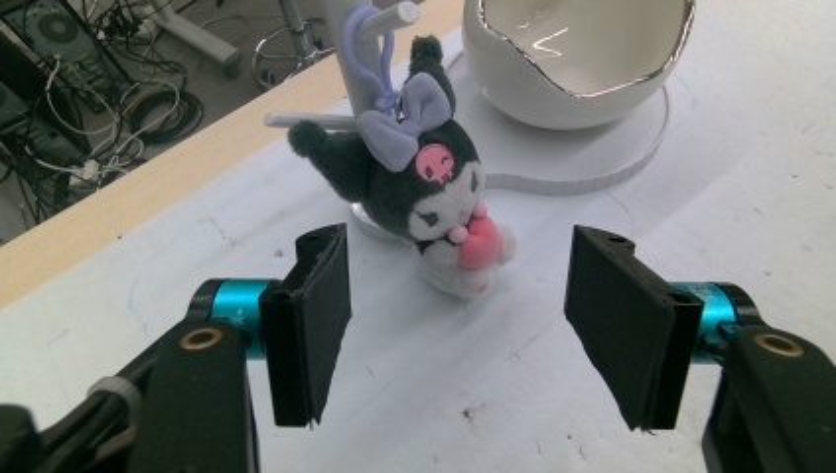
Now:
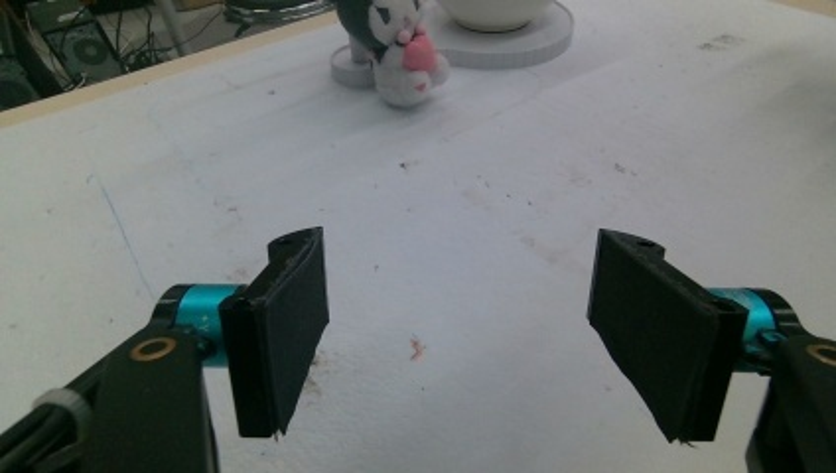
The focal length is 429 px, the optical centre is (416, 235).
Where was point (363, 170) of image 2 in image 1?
[415, 425]
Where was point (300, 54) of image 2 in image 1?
[307, 169]
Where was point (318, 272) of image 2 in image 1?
on the gripper
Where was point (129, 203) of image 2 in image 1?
out of view
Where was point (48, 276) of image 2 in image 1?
out of view
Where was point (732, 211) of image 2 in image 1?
out of view
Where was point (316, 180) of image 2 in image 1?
[356, 446]
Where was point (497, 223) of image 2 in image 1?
out of view
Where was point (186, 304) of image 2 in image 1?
on the gripper
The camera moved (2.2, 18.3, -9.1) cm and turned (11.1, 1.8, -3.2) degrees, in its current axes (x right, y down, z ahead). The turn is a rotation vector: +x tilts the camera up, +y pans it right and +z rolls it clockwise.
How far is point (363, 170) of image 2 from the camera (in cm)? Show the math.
Match in image 1: (415, 425)
Lens distortion: small
Corrected for the turn = (415, 425) rotated by (-11.1, -1.8, 3.2) degrees = (386, 535)
Shift in y = 535 − 170 = 365 px
Pixels from centre = 535 − 235 = 300 px
Depth = (focal length × move down − pixels from centre × move ahead) / shift = (429 × 18.3 − 300 × (-9.1)) / 365 = (7850.7 − (-2730)) / 365 = 10580.7 / 365 = 29.0 cm
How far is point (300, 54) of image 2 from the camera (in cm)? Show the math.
Match in image 1: (307, 169)
Lens distortion: small
Corrected for the turn = (307, 169) rotated by (-11.1, -1.8, 3.2) degrees = (295, 246)
Shift in y = 246 − 54 = 192 px
Pixels from centre = 246 − 235 = 11 px
Depth = (focal length × move down − pixels from centre × move ahead) / shift = (429 × 18.3 − 11 × (-9.1)) / 192 = (7850.7 − (-100.1)) / 192 = 7950.8 / 192 = 41.4 cm
